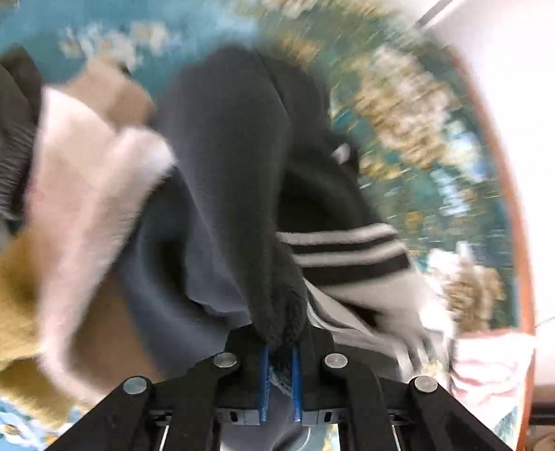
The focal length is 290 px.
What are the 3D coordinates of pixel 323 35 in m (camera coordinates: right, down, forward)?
(0.089, -0.361, 0.467)

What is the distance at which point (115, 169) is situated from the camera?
0.153 meters

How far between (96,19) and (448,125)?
730 millimetres

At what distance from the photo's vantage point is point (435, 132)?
525 mm

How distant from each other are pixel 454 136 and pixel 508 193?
0.271 m

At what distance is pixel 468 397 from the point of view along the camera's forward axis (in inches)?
14.60

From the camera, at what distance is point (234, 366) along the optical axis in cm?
7.4

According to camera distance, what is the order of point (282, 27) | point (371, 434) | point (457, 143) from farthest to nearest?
point (457, 143) > point (282, 27) > point (371, 434)

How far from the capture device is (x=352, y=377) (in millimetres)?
67

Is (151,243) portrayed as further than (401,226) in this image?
No

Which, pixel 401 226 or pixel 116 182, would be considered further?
pixel 401 226

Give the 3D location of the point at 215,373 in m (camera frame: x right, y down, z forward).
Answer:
(-0.017, 0.040, 0.071)

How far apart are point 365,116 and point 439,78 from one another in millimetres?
357

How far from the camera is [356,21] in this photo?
0.522m

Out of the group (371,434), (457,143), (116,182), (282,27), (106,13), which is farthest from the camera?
(457,143)

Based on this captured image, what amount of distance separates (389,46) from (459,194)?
0.368 meters

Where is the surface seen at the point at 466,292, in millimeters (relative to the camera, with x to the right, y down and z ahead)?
(362, 130, 464)

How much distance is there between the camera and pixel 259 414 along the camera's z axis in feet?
0.208

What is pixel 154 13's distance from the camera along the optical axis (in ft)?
1.151

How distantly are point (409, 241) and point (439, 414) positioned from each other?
419mm

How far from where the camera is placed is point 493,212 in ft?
1.834

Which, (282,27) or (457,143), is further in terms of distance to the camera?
(457,143)
